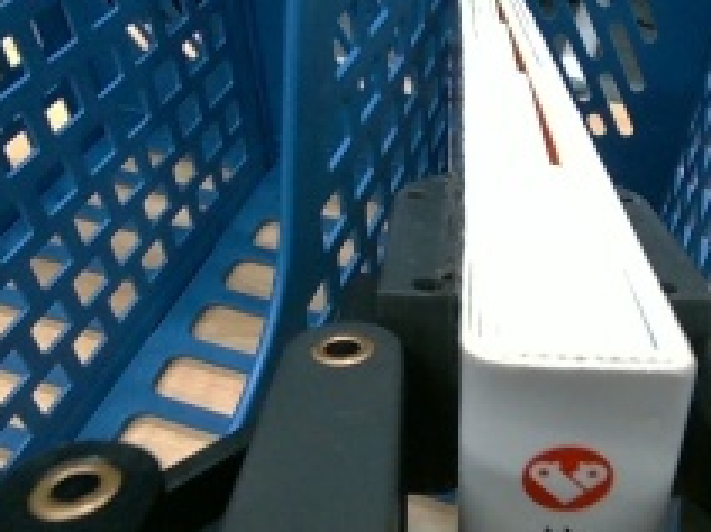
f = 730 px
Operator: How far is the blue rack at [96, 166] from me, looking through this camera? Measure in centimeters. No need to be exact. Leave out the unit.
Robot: 22
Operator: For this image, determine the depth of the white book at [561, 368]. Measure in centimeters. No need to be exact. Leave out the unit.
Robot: 6
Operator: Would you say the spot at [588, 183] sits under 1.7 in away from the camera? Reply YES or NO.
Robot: NO.
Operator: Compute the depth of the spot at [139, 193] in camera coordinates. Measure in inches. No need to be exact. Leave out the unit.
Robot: 9
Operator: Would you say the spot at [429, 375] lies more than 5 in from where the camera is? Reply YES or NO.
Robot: NO.
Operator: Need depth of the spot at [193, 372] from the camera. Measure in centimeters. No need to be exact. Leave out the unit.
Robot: 26
